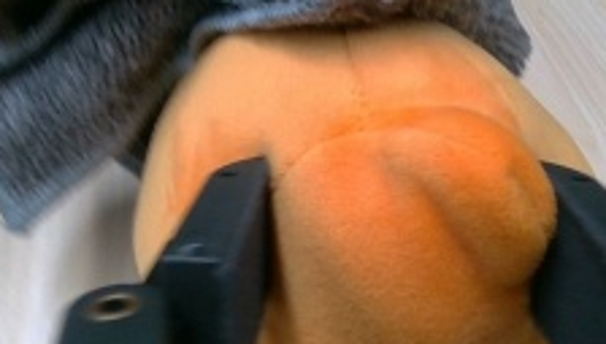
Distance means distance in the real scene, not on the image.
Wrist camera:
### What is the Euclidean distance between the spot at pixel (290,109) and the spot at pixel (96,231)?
Somewhere around 6.1 in.

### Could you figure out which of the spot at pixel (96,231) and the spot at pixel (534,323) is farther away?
Farther: the spot at pixel (96,231)

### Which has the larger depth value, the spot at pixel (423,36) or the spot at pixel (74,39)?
The spot at pixel (74,39) is further.

